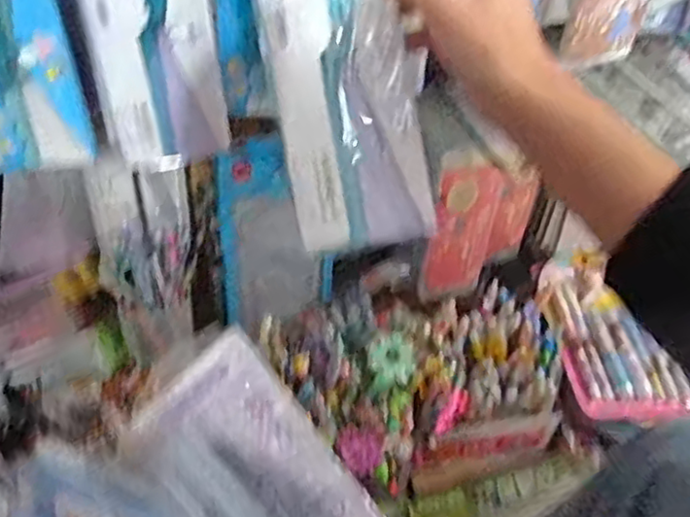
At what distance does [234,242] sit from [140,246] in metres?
0.106

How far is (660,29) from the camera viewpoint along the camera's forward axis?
0.634 meters

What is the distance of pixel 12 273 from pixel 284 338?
34.2cm

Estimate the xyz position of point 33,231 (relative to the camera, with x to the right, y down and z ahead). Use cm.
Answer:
(-35.1, -3.2, 74.9)

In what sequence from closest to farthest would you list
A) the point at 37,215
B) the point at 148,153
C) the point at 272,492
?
the point at 272,492 < the point at 148,153 < the point at 37,215

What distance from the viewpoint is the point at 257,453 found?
0.381 metres

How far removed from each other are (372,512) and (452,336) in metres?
0.375

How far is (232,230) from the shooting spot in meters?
0.690

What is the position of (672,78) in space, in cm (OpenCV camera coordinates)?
(35.0, -19.6, 72.7)

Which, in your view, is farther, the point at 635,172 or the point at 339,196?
the point at 339,196

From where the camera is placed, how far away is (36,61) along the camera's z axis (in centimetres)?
42.6

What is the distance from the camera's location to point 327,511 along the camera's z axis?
1.234ft

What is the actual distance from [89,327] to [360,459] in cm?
31.4

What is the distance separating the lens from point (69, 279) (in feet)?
2.409

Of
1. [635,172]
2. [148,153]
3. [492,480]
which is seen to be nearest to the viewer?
[635,172]

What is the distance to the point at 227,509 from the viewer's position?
358mm

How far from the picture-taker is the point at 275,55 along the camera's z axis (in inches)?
14.87

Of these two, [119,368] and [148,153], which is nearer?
[148,153]

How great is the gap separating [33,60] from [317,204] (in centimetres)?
21.5

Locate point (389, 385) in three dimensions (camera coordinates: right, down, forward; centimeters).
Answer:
(3.9, 11.4, 66.9)

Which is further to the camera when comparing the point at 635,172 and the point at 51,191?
the point at 51,191

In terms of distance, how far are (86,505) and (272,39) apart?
0.259 meters

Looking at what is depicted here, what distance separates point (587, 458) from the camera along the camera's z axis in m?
0.820
